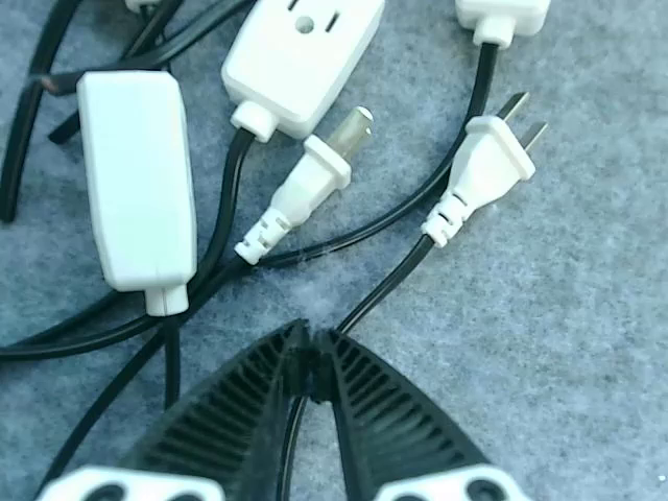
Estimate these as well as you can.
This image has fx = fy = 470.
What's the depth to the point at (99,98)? 0.11 meters
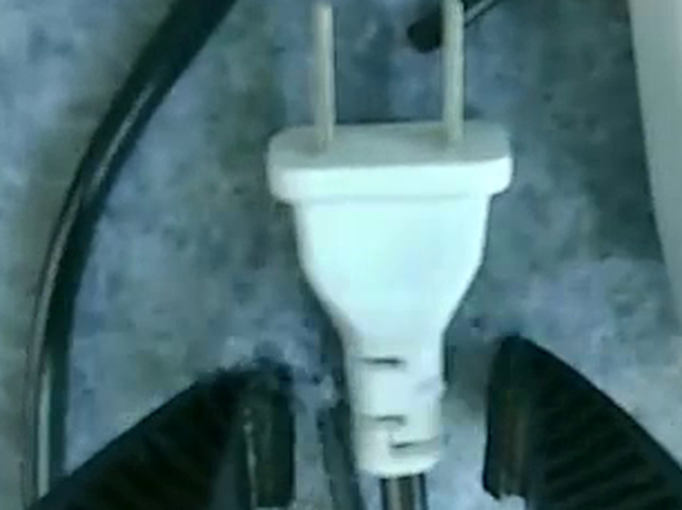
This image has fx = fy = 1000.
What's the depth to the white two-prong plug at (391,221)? 0.10 meters
